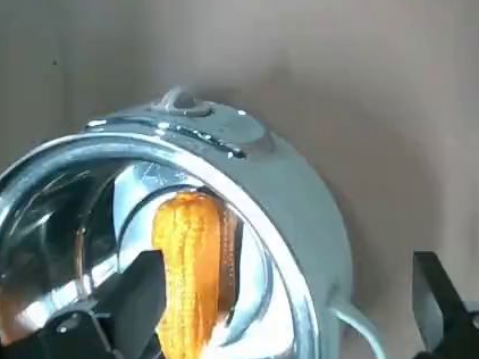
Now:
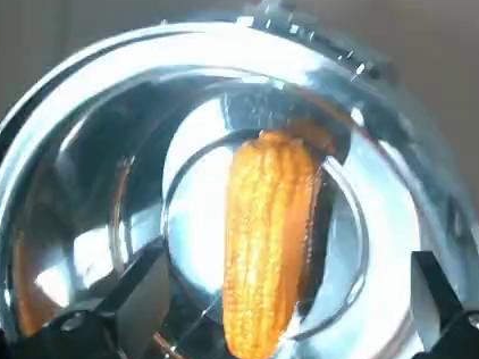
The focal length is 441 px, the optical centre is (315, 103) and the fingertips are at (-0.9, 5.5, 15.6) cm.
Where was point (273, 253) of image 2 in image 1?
[188, 284]
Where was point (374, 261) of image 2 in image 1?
[276, 283]
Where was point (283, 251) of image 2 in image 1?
[196, 282]
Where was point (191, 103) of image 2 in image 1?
[122, 177]
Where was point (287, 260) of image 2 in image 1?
[201, 288]
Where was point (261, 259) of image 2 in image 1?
[180, 289]
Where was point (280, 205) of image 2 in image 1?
[190, 247]
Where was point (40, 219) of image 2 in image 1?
[16, 271]
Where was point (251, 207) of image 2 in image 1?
[168, 251]
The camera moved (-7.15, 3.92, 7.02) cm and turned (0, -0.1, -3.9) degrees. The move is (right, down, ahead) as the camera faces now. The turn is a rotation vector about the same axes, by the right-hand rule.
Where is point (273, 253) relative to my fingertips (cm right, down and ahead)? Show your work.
In image 1: (188, 284)
Lens distortion: small
Corrected for the turn = (188, 284) rotated by (0, 0.1, 3.9) degrees = (177, 275)
Shift in x = 177 - 273 = -96 px
Pixels from centre = 177 - 315 = -138 px
Depth = (focal length * move right - pixels from centre * move ahead) / shift = (441 * (-7.15) - (-138) * 7.02) / (-96) = (-3153.15 - (-968.76)) / (-96) = -2184.39 / (-96) = 22.8 cm
Right of the camera = (x - centre x) * depth / focal length = (273 - 315) * 22.8 / 441 = -2.2 cm
Down from the camera = (y - centre y) * depth / focal length = (253 - 103) * 22.8 / 441 = 7.8 cm
From the fingertips = (right, down, depth) - fingertips = (-2.2, 7.8, 22.8) - (-0.9, 5.5, 15.6) = (-1.3, 2.3, 7.2) cm
Between the fingers? no
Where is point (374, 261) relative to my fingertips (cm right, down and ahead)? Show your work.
In image 1: (276, 283)
Lens distortion: small
Corrected for the turn = (276, 283) rotated by (0, 0.1, 3.9) degrees = (265, 280)
Shift in x = 265 - 374 = -109 px
Pixels from centre = 265 - 315 = -50 px
Depth = (focal length * move right - pixels from centre * move ahead) / shift = (441 * (-7.15) - (-50) * 7.02) / (-109) = (-3153.15 - (-351)) / (-109) = -2802.15 / (-109) = 25.7 cm
Right of the camera = (x - centre x) * depth / focal length = (374 - 315) * 25.7 / 441 = 3.4 cm
Down from the camera = (y - centre y) * depth / focal length = (261 - 103) * 25.7 / 441 = 9.2 cm
From the fingertips = (right, down, depth) - fingertips = (3.4, 9.2, 25.7) - (-0.9, 5.5, 15.6) = (4.3, 3.7, 10.1) cm
Between the fingers? no
